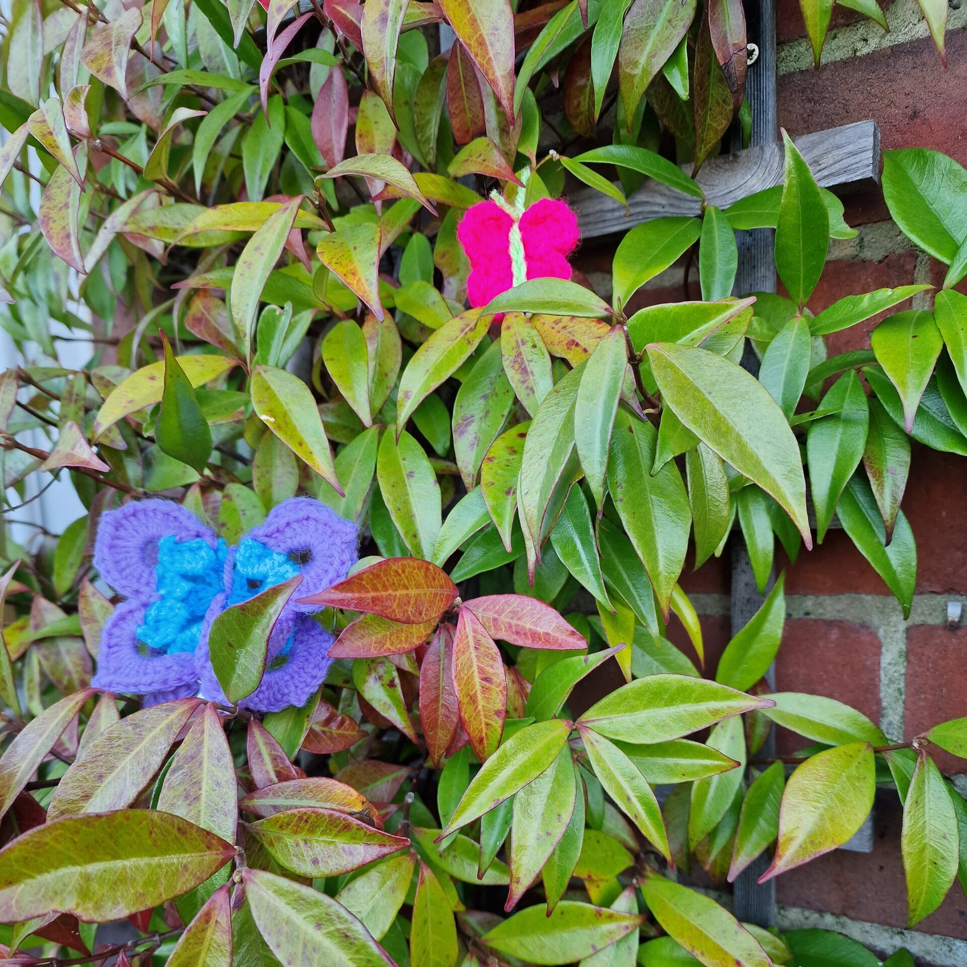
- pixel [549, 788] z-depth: 420 mm.
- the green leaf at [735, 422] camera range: 366 mm.
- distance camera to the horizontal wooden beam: 498 mm.
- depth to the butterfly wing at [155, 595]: 475 mm.
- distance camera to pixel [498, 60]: 419 mm.
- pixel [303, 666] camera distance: 449 mm.
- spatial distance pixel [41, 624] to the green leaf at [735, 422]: 408 mm.
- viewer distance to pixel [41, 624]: 574 mm.
